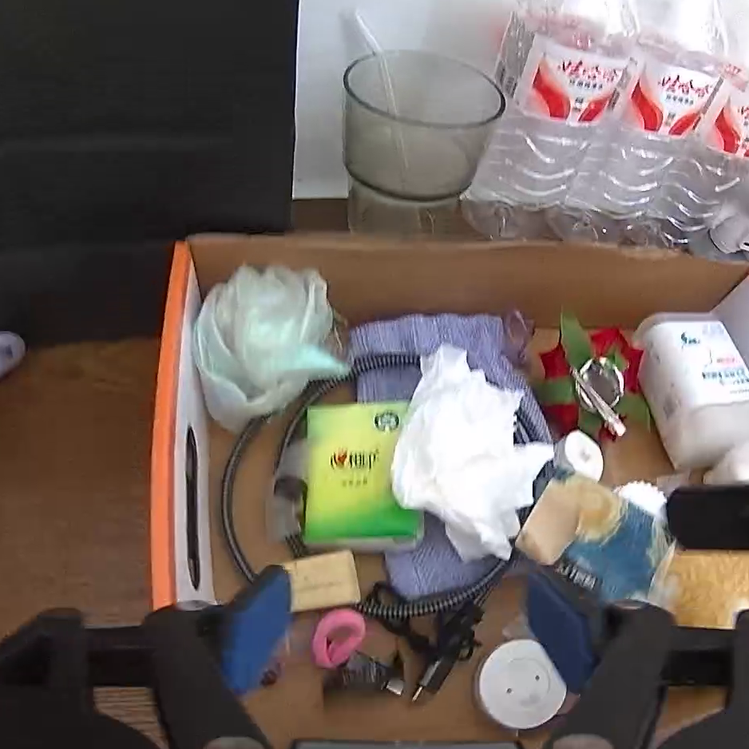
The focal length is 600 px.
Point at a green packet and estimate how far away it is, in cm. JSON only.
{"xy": [353, 510], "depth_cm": 24.6}
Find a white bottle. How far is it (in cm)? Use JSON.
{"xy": [574, 24], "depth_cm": 23.4}
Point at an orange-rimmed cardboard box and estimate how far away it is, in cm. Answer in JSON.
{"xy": [374, 276], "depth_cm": 27.8}
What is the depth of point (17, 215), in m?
0.214
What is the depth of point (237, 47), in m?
0.170
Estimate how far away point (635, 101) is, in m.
0.278
